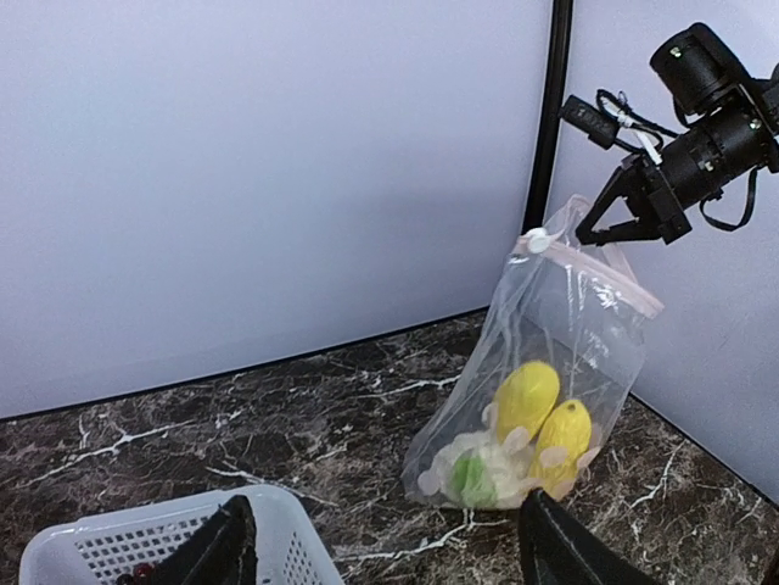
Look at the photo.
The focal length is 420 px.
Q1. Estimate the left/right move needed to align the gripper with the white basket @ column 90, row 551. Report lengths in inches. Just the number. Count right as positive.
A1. -10.1

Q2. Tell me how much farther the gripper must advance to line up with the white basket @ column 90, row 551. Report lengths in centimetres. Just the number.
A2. 7.9

